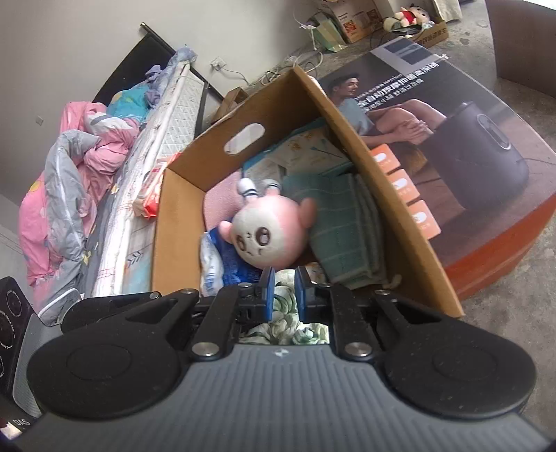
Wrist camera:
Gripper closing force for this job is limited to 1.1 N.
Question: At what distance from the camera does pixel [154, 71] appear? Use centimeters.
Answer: 150.2 cm.

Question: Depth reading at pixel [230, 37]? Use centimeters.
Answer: 158.7 cm.

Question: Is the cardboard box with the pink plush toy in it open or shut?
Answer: It is open at the top.

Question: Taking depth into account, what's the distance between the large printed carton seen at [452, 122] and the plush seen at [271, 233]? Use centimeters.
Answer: 34.0 cm.

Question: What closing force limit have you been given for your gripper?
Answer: 1.1 N

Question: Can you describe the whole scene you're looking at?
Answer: My black gripper is over an open cardboard box holding a pink and white plush toy, folded green fabric and other soft items. A large carton printed with a picture of a seated person lies to the right of it. On the left is a bed with rumpled pink and grey bedding, and cables and more boxes are near the wall at the back.

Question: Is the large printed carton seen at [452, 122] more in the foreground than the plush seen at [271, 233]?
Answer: No.

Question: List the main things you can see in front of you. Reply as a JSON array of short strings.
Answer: ["black gripper", "open cardboard box", "pink and white plush toy", "folded green fabric", "large printed carton", "bed with pink and grey bedding", "white cable"]

